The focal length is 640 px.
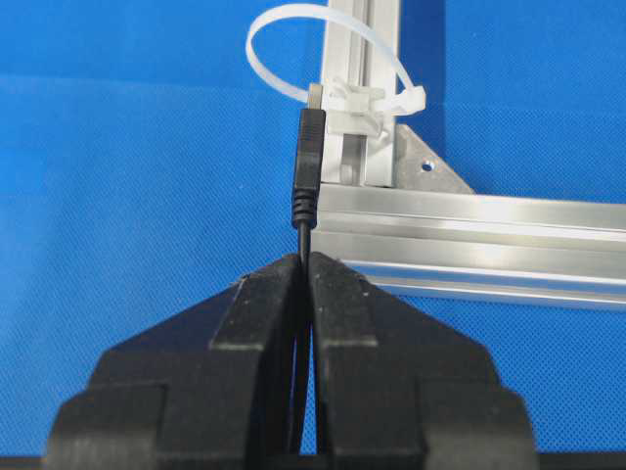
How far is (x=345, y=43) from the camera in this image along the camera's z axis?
0.250 metres

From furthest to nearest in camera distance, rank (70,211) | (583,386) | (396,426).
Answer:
(70,211) → (583,386) → (396,426)

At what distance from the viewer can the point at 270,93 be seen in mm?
276

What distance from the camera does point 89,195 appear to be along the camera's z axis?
25.8 centimetres

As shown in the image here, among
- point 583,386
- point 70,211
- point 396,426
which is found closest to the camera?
point 396,426

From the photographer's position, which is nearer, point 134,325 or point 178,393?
point 178,393

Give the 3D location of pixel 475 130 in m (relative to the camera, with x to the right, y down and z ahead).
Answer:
(0.070, -0.048, 0.267)

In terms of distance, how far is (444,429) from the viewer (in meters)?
0.067

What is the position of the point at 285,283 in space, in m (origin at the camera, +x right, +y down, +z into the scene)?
(-0.005, 0.008, 0.123)

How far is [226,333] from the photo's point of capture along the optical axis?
0.089 metres

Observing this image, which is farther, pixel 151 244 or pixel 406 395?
pixel 151 244

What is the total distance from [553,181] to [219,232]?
0.135m

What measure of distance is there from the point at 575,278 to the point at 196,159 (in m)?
0.153

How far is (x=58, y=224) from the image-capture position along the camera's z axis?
0.252 m

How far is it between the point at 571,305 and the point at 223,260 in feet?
0.422

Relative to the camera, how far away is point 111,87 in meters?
0.280

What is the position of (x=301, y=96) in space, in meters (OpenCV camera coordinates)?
(-0.003, -0.053, 0.228)

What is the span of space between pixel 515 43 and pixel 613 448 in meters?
0.175

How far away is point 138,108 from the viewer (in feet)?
0.903

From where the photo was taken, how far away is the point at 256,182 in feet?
0.847

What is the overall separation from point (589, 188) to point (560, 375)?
80 mm

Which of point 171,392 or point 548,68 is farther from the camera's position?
point 548,68

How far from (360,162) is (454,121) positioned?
6.1 centimetres
